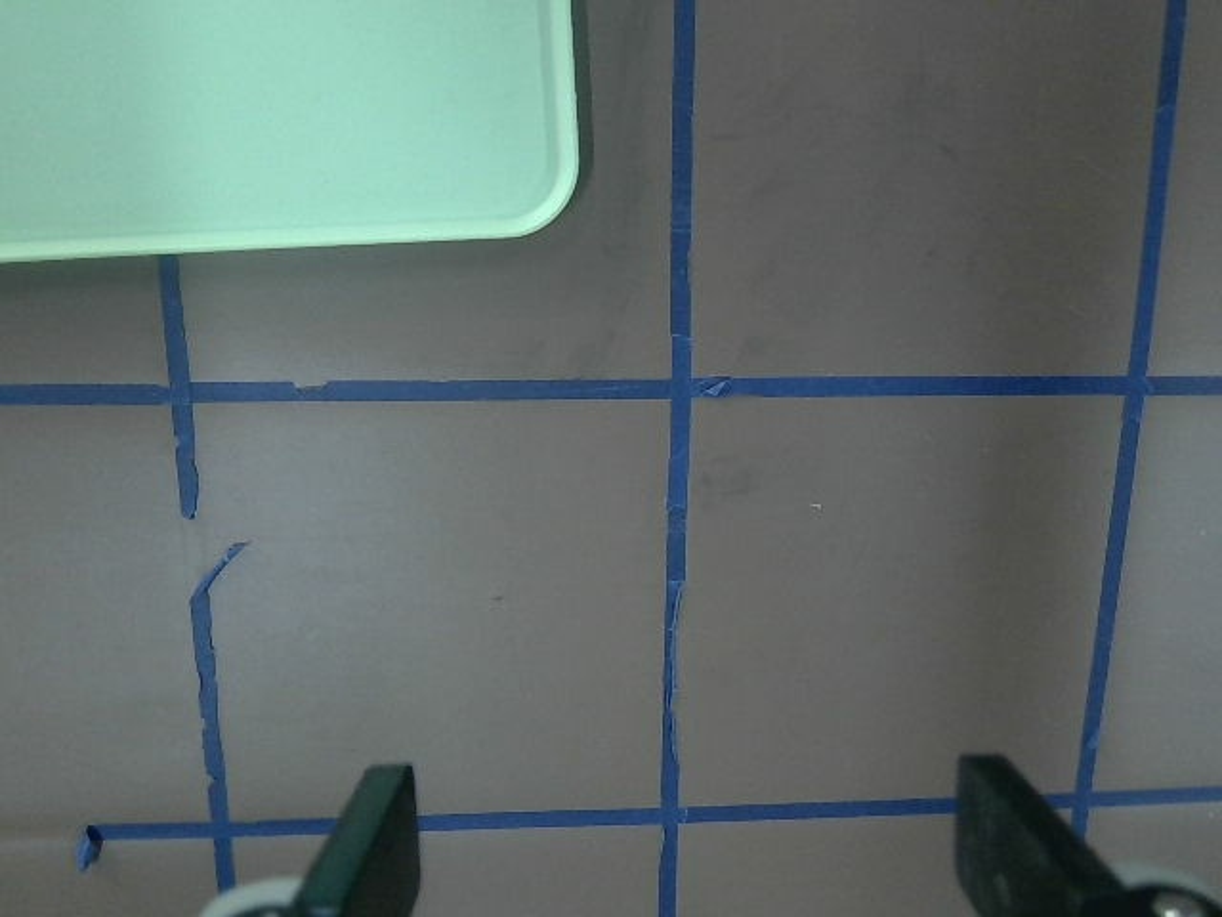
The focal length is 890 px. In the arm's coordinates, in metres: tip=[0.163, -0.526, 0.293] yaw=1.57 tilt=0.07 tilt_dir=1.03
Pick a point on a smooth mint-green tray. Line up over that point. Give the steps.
Smooth mint-green tray: pixel (172, 125)
Going straight down, the gripper lands at: (606, 494)
Offset right in the picture ≈ -0.193 m
Offset up in the picture ≈ 0.179 m
Picture right, in the arm's axes = (cos(yaw), sin(yaw)) = (cos(1.57), sin(1.57)) = (0.001, 1.000)
Picture up, in the arm's axes = (-sin(yaw), cos(yaw)) = (-1.000, 0.001)
Move = offset right × picture right + offset up × picture up = -0.193 × (0.001, 1.000) + 0.179 × (-1.000, 0.001) = (-0.179, -0.193) m
Goal = tip + move = (0.163, -0.526) + (-0.179, -0.193) = (-0.016, -0.719) m
Distance to move = √((-0.179)² + (-0.193)²) = 0.263 m
Lined up to begin with (within 0.02 m)? 0.263 ≥ 0.02, so no
